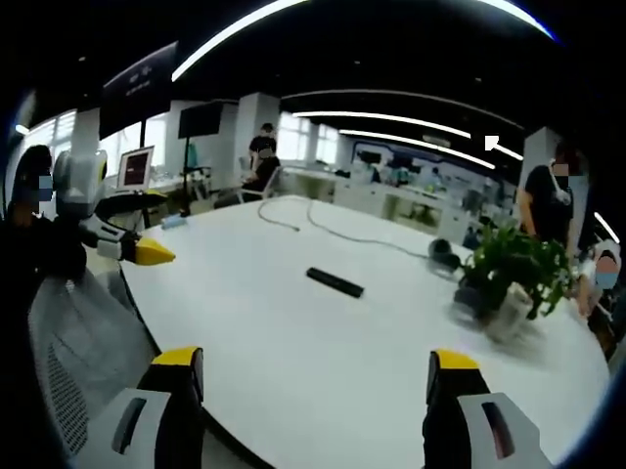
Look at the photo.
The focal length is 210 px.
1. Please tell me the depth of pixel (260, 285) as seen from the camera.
The distance from the camera to pixel (260, 285) is 456 millimeters.
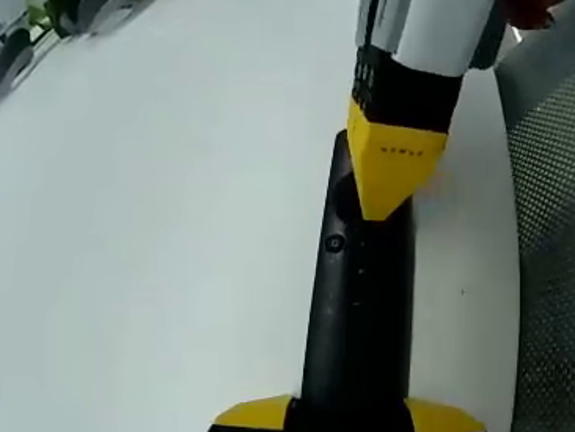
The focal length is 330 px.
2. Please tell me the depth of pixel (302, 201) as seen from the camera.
The distance from the camera to pixel (302, 201) is 166 millimeters.
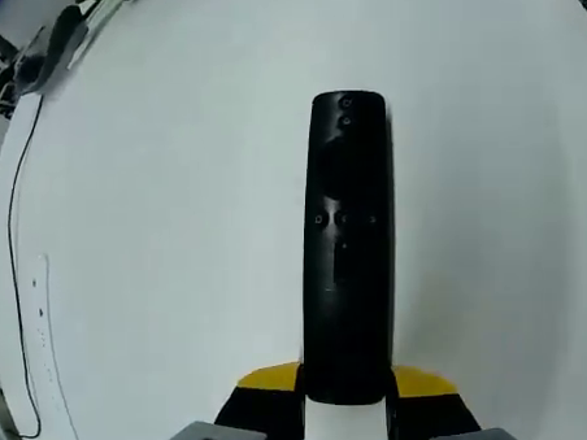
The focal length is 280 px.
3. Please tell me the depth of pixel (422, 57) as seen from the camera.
The distance from the camera to pixel (422, 57) is 133 millimeters.
